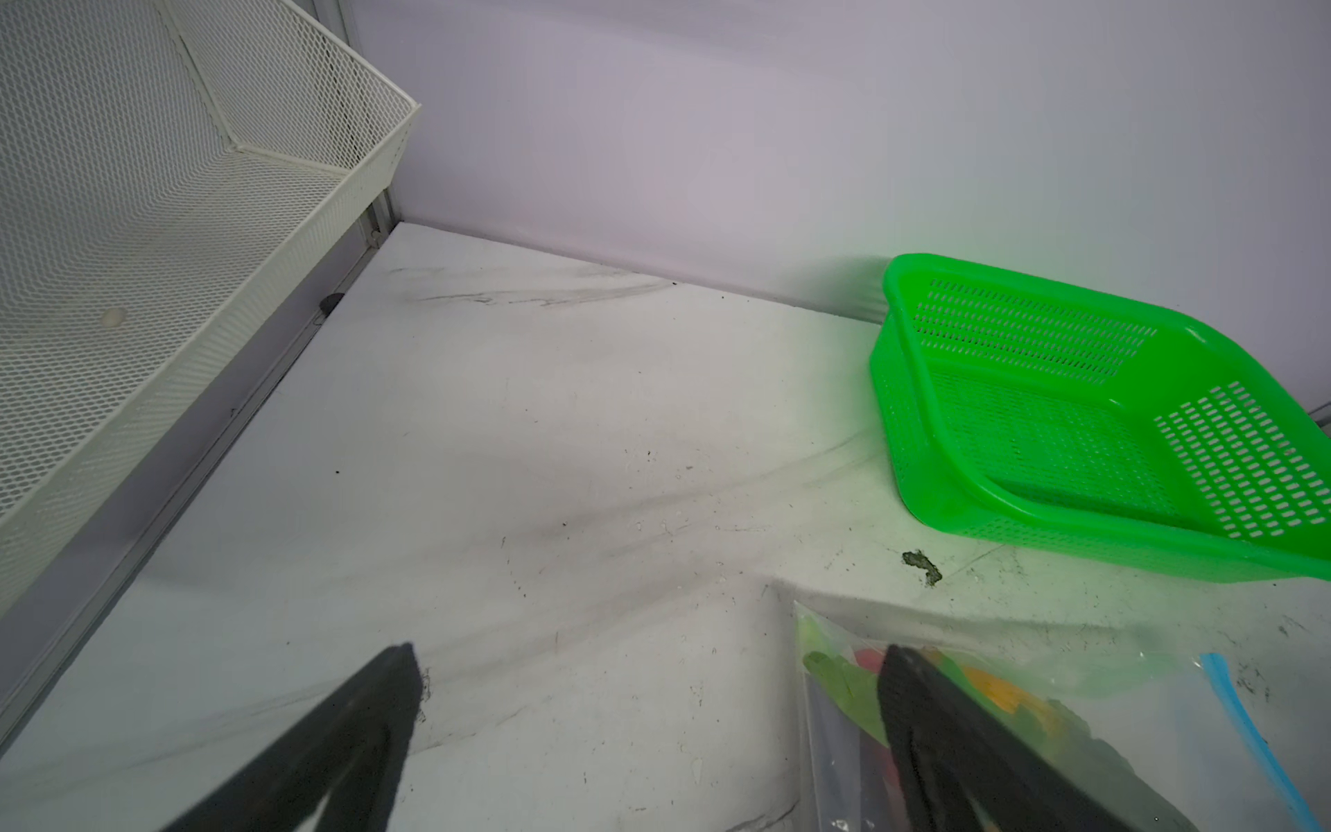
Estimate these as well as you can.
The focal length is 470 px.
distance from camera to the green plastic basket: 0.490 m.
